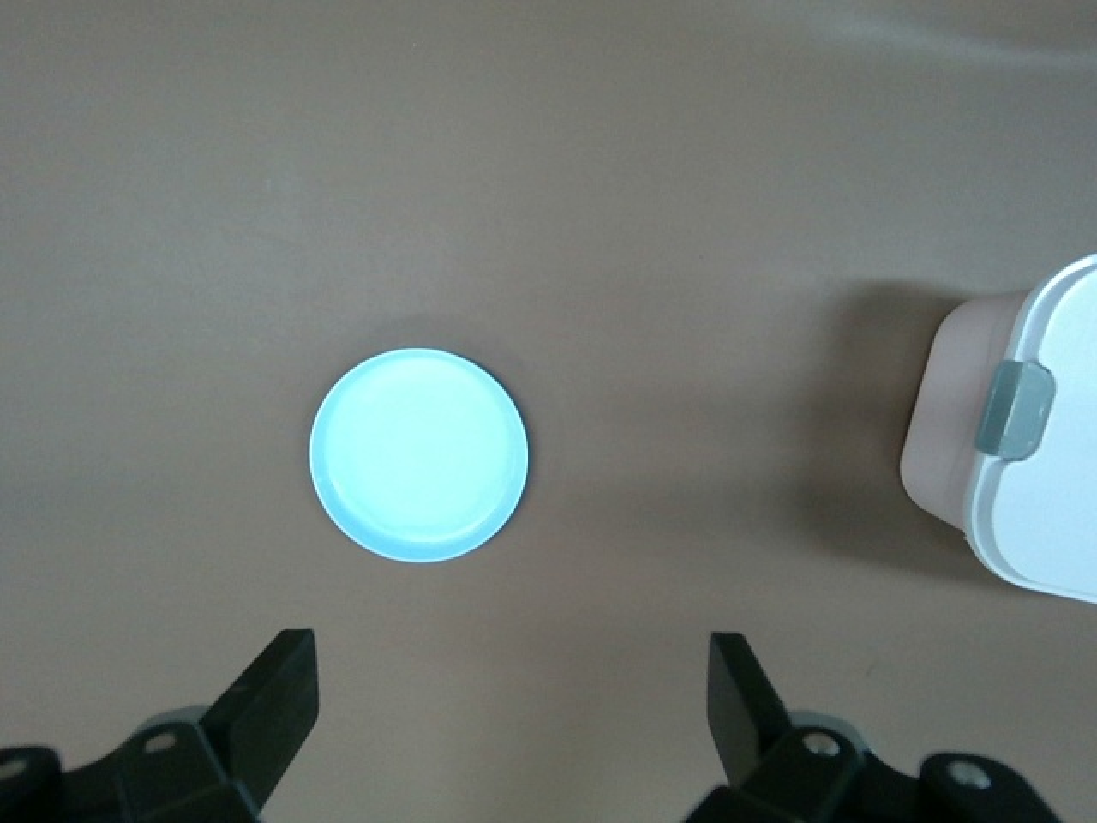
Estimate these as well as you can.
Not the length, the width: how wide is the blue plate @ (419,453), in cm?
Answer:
18.7 centimetres
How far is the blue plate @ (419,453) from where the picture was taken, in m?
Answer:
0.582 metres
